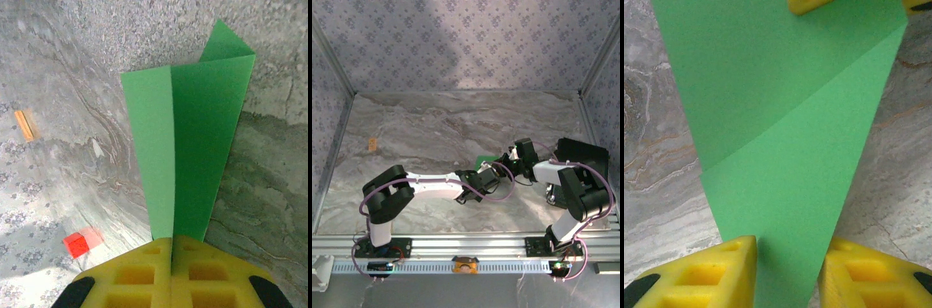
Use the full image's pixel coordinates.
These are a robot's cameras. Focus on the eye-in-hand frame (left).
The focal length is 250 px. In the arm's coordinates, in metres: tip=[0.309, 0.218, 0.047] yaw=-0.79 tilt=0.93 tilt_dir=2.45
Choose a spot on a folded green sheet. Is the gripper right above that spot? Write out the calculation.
Folded green sheet: at (187, 147)
Going straight down, the gripper lands at: (229, 212)
Gap right in the image ≈ -0.021 m
Gap up in the image ≈ 0.025 m
Image right, in the arm's axes = (cos(yaw), sin(yaw)) = (cos(-0.79), sin(-0.79)) = (0.704, -0.710)
Image up, in the arm's axes = (-sin(yaw), cos(yaw)) = (0.710, 0.704)
Move = gap right × image right + gap up × image up = -0.021 × (0.704, -0.710) + 0.025 × (0.710, 0.704) = (0.003, 0.033) m
New position = tip + move = (0.309, 0.218) + (0.003, 0.033) = (0.312, 0.251) m
Distance to move = √(0.003² + 0.033²) = 0.033 m
Lined up (within 0.02 m)? 0.033 ≥ 0.02, so no
